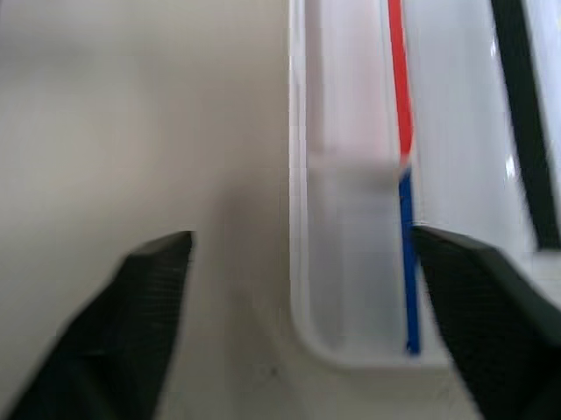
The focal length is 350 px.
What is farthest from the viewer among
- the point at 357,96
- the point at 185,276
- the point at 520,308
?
the point at 357,96

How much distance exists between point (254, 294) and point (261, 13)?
113 millimetres

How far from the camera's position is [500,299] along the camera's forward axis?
0.213ft

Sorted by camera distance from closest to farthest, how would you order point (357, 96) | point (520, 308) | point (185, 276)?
point (520, 308), point (185, 276), point (357, 96)

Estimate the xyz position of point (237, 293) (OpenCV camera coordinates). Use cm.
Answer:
(-1.2, 2.7, 11.1)

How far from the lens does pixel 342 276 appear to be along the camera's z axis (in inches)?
4.55

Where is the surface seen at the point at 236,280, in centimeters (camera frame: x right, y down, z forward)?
(-1.2, 2.3, 11.2)

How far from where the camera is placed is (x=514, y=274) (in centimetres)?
6.7

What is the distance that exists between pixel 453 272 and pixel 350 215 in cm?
4.6

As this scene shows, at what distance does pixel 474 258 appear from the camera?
7.3 centimetres

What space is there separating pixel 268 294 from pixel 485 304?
0.063 meters

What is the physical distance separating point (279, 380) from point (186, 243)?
52mm

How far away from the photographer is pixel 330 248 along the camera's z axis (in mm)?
118

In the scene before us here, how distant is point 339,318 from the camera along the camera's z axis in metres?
0.112

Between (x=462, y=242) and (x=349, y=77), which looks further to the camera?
(x=349, y=77)

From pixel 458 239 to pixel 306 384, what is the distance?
0.063 m

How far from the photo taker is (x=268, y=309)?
111 mm

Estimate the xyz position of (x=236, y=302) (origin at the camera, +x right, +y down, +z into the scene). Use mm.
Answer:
(-12, 29, 110)

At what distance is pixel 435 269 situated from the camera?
0.087 metres

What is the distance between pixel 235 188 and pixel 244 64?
0.053 m

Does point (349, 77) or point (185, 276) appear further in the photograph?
point (349, 77)

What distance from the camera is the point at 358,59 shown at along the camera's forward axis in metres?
0.137
